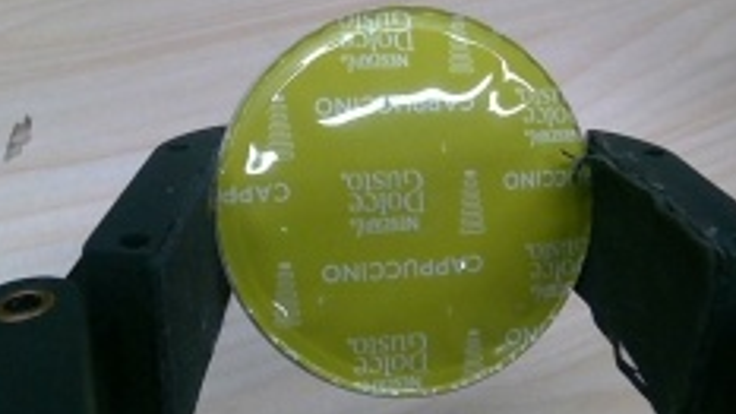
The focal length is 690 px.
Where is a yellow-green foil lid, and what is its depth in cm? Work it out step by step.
Location: (402, 203)
Opposite edges: (402, 7), (402, 393)
Size in the image = 393 − 7 = 386 px
True size ≈ 4.7 cm
Distance = focal length × true size / size in the image = 690 × 4.7 / 386 = 8.4 cm
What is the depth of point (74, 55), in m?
0.226
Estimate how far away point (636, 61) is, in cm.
24.7
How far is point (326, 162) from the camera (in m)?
0.082
